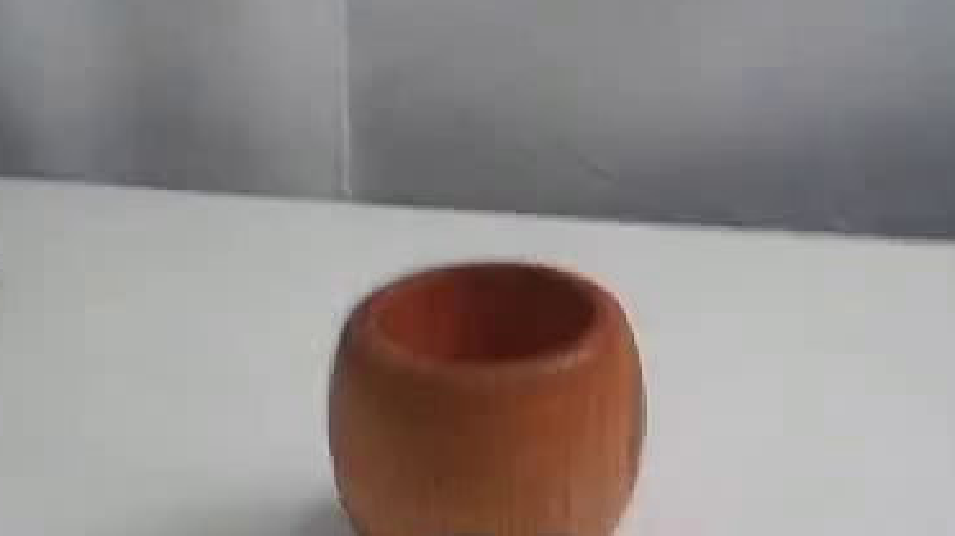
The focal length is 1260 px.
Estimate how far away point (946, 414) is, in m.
0.543
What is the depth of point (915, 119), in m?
0.805
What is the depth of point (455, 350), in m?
0.440
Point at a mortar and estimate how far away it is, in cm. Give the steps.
Pixel: (483, 409)
Endpoints: (332, 453), (642, 393)
Size in the image = √((642 − 332)² + (453 − 393)²) = 316 px
True size ≈ 10.0 cm
Distance from the camera = focal length × true size / size in the image = 1260 × 10.0 / 316 = 39.9 cm
